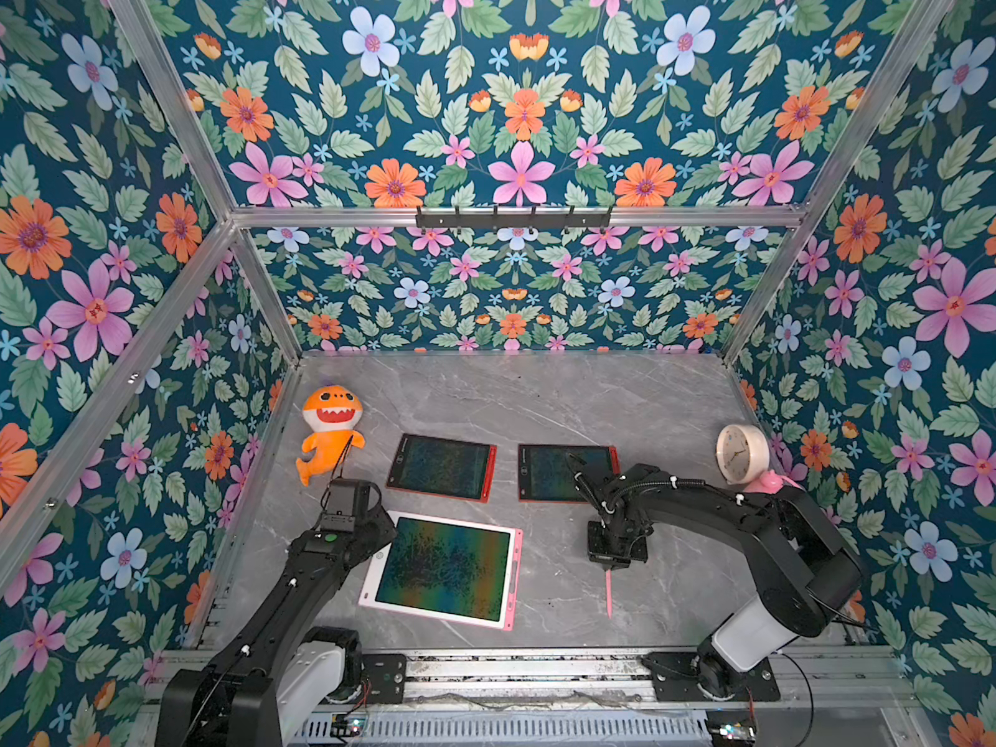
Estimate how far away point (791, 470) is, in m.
1.036
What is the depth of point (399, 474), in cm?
100.2
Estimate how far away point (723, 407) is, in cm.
111.8
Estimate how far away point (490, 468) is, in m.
1.008
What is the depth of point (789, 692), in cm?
74.0
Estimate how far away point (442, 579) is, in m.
0.855
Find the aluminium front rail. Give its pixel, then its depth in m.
(434, 677), 0.767 m
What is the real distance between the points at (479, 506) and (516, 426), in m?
0.224
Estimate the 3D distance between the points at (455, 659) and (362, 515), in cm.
31.4
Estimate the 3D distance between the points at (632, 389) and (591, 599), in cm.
53.5
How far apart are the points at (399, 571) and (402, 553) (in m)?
0.034
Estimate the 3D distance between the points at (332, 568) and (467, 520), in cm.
39.2
